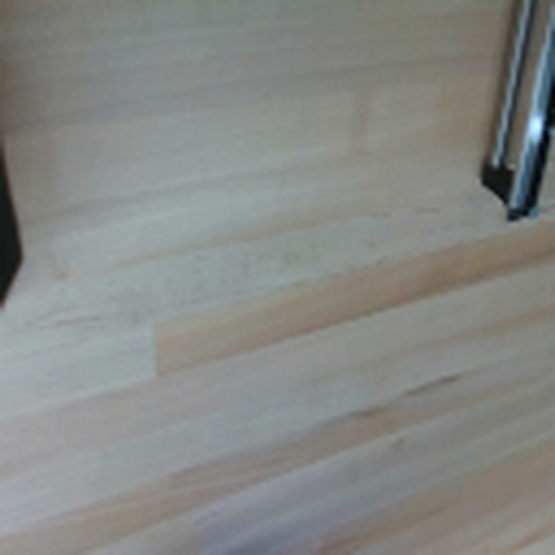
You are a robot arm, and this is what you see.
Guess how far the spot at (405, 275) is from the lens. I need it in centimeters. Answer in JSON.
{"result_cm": 45.3}

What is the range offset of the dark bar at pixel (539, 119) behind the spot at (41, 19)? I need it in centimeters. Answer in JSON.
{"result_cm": 10.2}

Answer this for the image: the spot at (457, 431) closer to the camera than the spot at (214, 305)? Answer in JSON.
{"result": false}

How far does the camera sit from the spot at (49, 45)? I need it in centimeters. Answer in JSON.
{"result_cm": 29.4}

